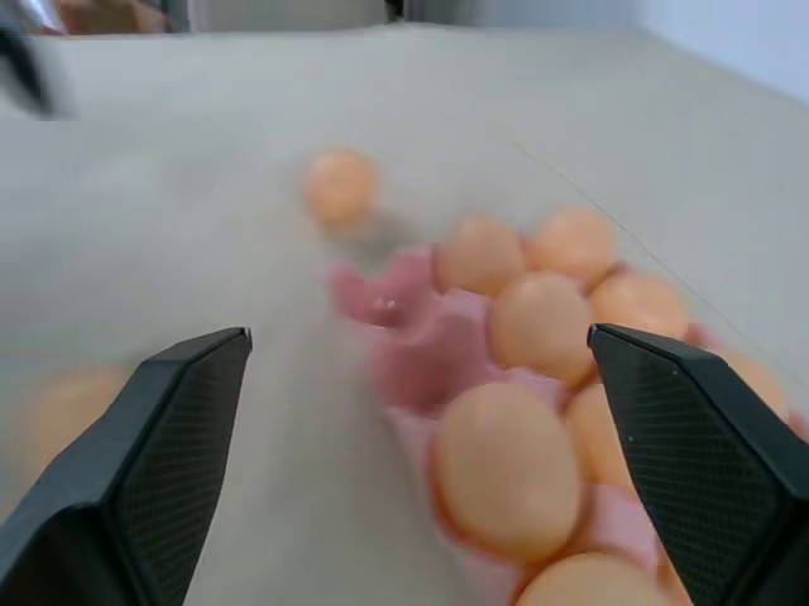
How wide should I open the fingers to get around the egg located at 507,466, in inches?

1.5 in

